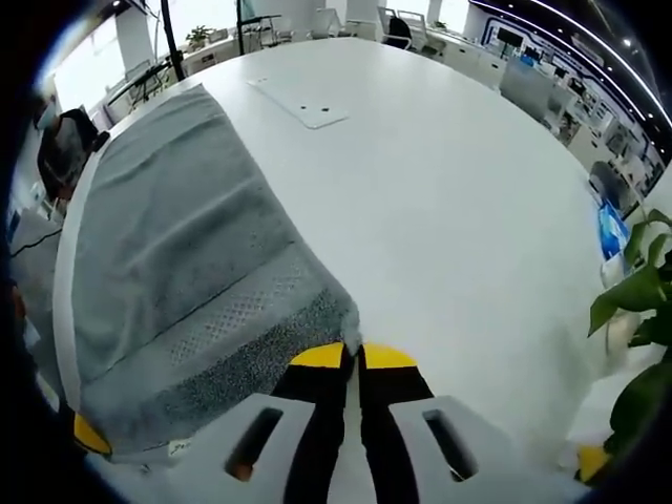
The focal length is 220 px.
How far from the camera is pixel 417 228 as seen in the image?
0.570 feet

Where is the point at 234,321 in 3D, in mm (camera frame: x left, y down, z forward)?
(69, 49, 120)

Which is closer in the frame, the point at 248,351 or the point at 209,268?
the point at 248,351

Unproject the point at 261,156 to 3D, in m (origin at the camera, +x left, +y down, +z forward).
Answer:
(0.090, -0.093, 0.212)

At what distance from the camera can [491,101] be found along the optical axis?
371mm

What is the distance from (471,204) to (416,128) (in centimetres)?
13.1

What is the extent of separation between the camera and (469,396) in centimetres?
10.9

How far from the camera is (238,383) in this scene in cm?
9.9

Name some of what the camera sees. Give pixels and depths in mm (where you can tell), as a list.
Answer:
- potted plant (635, 305)
- grey towel (179, 284): 130 mm
- white tabletop (441, 210): 184 mm

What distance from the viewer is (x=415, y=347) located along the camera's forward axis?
129 mm

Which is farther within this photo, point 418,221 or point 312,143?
point 312,143

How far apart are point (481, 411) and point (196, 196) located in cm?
30.2

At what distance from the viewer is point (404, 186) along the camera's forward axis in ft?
0.644

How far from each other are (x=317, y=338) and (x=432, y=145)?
24.0cm

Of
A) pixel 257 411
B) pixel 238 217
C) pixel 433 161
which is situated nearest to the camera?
pixel 257 411

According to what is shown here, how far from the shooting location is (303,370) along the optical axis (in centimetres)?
8.0

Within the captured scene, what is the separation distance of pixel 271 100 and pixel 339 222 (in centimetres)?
26.9

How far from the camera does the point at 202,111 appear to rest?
275 mm
